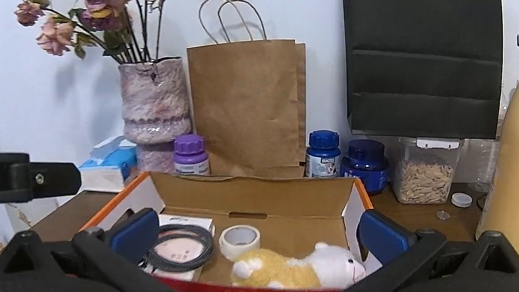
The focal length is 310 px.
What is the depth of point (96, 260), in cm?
6.8
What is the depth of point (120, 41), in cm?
49.4
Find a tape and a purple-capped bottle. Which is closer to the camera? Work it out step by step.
Tape: at (239, 238), depth ~ 38.6 cm
Purple-capped bottle: at (191, 158), depth ~ 51.8 cm
Comparison: 38.6 < 51.8
Answer: tape
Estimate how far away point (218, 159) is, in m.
0.569
